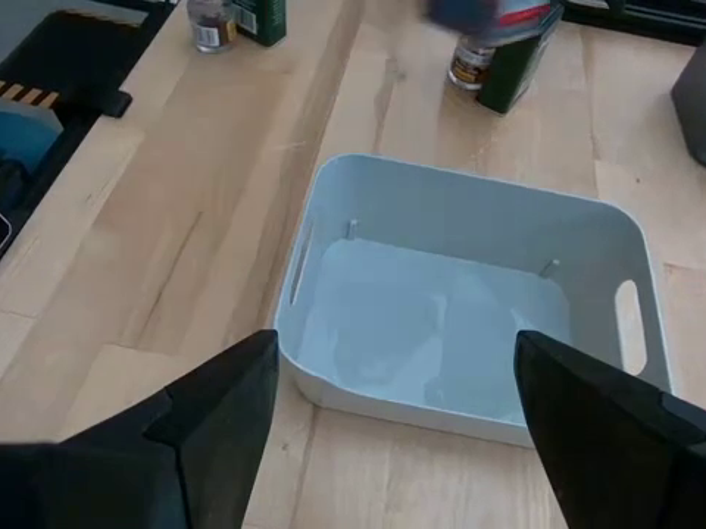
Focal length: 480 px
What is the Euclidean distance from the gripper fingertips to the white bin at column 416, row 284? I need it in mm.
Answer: approximately 227 millimetres
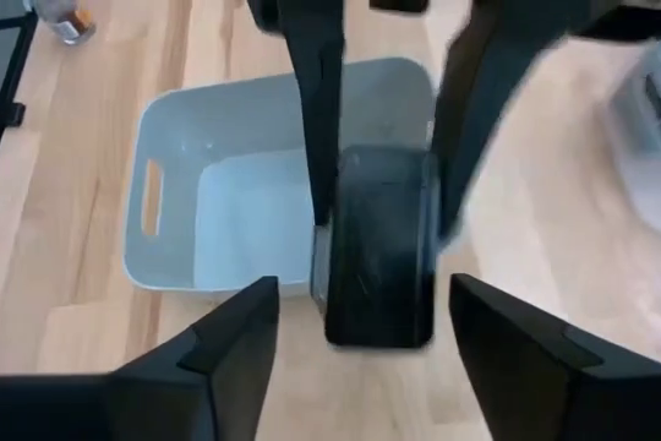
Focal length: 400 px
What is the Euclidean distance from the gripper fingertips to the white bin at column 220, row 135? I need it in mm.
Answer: approximately 241 millimetres
